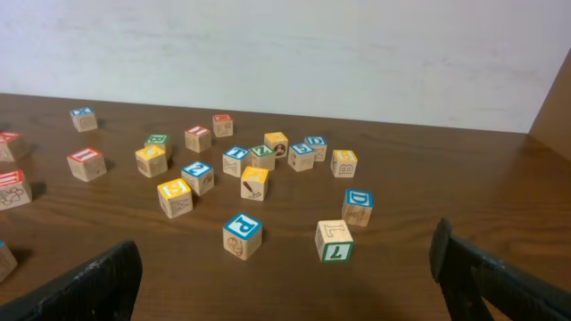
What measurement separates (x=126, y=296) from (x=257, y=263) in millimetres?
221

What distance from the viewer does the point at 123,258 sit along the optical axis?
8.5 centimetres

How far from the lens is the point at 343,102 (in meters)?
0.619

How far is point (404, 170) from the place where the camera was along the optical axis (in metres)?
0.474

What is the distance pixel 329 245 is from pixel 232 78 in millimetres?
421

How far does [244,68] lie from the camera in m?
0.582

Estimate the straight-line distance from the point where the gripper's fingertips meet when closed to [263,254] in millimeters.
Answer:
222

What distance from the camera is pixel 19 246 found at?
11.37 inches

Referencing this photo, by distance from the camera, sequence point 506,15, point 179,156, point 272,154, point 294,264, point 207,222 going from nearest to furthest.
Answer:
point 294,264, point 207,222, point 272,154, point 179,156, point 506,15

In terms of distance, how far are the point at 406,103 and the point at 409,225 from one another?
1.130 feet

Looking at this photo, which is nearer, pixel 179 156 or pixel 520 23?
pixel 179 156

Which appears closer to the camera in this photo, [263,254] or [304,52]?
[263,254]

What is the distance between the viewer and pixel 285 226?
34.4cm

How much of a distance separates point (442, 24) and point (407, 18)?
69mm

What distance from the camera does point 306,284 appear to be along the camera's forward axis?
0.279m

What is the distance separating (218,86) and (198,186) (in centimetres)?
29.9

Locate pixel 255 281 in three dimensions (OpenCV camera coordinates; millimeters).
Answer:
(-26, 118, 278)

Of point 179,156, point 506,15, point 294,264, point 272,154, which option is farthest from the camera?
point 506,15

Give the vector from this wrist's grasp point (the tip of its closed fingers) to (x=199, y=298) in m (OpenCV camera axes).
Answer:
(-0.074, 0.090, 0.164)

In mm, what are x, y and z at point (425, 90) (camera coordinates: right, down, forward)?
(301, -144, 606)

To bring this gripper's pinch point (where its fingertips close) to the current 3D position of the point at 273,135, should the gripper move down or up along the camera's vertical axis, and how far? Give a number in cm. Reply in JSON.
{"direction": "up", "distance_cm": 7.4}

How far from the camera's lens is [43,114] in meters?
0.538

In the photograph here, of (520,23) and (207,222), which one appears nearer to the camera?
(207,222)

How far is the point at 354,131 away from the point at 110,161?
43.6 centimetres

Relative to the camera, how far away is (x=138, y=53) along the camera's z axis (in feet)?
1.852

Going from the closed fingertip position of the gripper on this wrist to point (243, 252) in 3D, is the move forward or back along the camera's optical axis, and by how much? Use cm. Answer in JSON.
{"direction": "forward", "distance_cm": 19.6}

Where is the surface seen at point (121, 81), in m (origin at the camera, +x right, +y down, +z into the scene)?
(-0.332, -0.160, 0.594)
